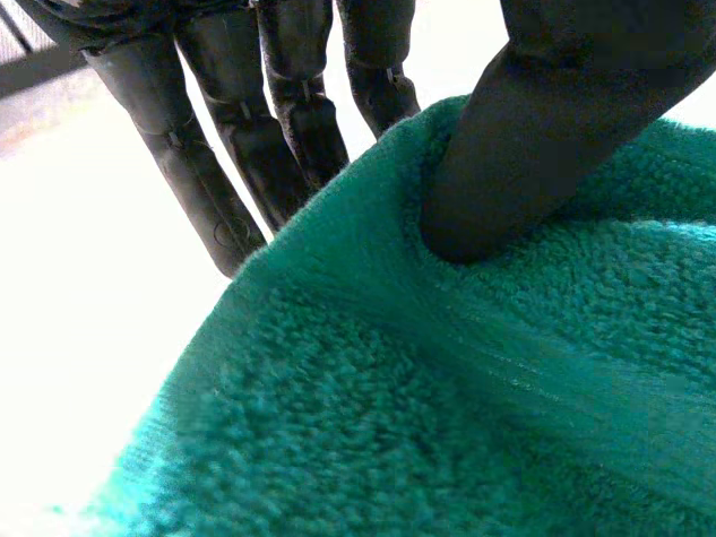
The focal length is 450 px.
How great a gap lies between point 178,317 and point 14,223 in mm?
453

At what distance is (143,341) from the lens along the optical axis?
2.504ft

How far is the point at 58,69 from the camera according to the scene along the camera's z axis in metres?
1.20

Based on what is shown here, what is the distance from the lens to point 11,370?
2.436ft

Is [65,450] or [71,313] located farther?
[71,313]

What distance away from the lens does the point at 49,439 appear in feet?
2.22

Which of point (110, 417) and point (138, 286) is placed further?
point (138, 286)

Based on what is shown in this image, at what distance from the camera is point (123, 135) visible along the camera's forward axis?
3.509ft

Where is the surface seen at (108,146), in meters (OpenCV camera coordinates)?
(-0.590, -0.289, 1.044)

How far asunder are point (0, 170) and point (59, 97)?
0.27m

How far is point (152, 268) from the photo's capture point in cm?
84.6

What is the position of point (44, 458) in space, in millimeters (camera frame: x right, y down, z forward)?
(-470, 285, 659)

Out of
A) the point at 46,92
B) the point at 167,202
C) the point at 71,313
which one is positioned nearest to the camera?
the point at 71,313

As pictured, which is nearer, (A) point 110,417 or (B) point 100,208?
(A) point 110,417

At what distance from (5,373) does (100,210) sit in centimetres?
35.8

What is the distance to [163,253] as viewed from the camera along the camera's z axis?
863 mm

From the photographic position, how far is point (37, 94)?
116.2cm

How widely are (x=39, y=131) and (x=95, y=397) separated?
74.3 centimetres

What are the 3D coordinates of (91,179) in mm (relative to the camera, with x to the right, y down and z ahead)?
(-594, -199, 984)

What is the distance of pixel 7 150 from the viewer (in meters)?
1.04

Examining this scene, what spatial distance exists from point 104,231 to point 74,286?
13.2cm

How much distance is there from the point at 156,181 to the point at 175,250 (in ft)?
0.70

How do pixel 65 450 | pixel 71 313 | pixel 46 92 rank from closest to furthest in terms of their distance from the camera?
pixel 65 450, pixel 71 313, pixel 46 92
